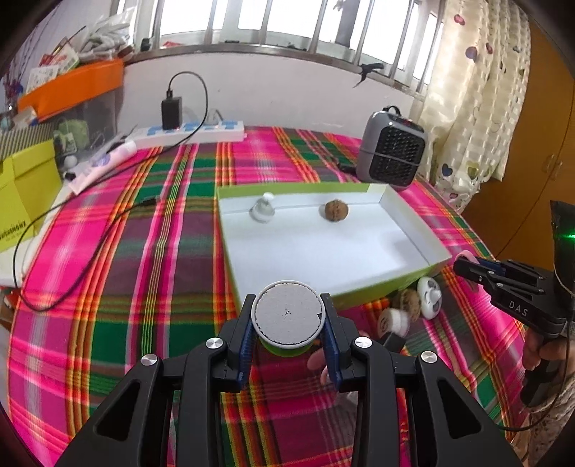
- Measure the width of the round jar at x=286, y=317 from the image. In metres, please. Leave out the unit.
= 0.034
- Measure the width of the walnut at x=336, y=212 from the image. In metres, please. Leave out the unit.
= 0.030
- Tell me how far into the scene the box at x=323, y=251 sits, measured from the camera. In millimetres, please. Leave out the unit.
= 228
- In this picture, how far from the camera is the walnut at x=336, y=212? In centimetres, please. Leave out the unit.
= 25.1
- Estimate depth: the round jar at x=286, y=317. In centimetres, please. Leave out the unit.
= 9.6
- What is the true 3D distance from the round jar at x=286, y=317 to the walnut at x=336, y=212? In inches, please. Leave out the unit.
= 7.1
